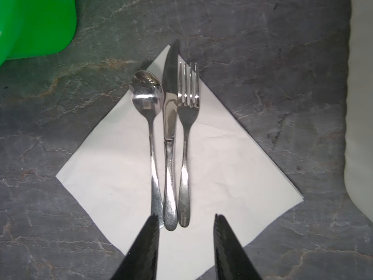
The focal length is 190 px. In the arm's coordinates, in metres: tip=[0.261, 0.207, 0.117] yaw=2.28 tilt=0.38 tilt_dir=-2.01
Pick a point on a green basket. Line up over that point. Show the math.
Green basket: at (40, 16)
Going straight down, the gripper lands at: (199, 157)
Gap right in the image ≈ -0.118 m
Gap up in the image ≈ 0.117 m
Image right, in the arm's axes = (cos(yaw), sin(yaw)) = (cos(2.28), sin(2.28)) = (-0.651, 0.759)
Image up, in the arm's axes = (-sin(yaw), cos(yaw)) = (-0.759, -0.651)
Move = gap right × image right + gap up × image up = -0.118 × (-0.651, 0.759) + 0.117 × (-0.759, -0.651) = (-0.012, -0.166) m
New position = tip + move = (0.261, 0.207) + (-0.012, -0.166) = (0.249, 0.041) m
Length of the move = √((-0.012)² + (-0.166)²) = 0.166 m
Lined up before moving (within 0.02 m)? 0.166 ≥ 0.02, so no
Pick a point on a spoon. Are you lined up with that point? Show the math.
Spoon: at (151, 143)
Going straight down, the gripper lands at: (199, 157)
Gap right in the image ≈ -0.052 m
Gap up in the image ≈ 0.012 m
Image right, in the arm's axes = (cos(yaw), sin(yaw)) = (cos(2.28), sin(2.28)) = (-0.651, 0.759)
Image up, in the arm's axes = (-sin(yaw), cos(yaw)) = (-0.759, -0.651)
Move = gap right × image right + gap up × image up = -0.052 × (-0.651, 0.759) + 0.012 × (-0.759, -0.651) = (0.025, -0.047) m
New position = tip + move = (0.261, 0.207) + (0.025, -0.047) = (0.286, 0.160) m
Length of the move = √(0.025² + (-0.047)²) = 0.053 m
Lined up (within 0.02 m)? 0.053 ≥ 0.02, so no
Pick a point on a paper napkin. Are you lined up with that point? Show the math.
Paper napkin: at (233, 183)
Going straight down, the gripper lands at: (199, 157)
Gap right in the image ≈ 0.036 m
Gap up in the image ≈ -0.026 m
Image right, in the arm's axes = (cos(yaw), sin(yaw)) = (cos(2.28), sin(2.28)) = (-0.651, 0.759)
Image up, in the arm's axes = (-sin(yaw), cos(yaw)) = (-0.759, -0.651)
Move = gap right × image right + gap up × image up = 0.036 × (-0.651, 0.759) + (-0.026) × (-0.759, -0.651) = (-0.004, 0.044) m
New position = tip + move = (0.261, 0.207) + (-0.004, 0.044) = (0.257, 0.251) m
Length of the move = √((-0.004)² + 0.044²) = 0.044 m
Lined up (within 0.02 m)? 0.044 ≥ 0.02, so no
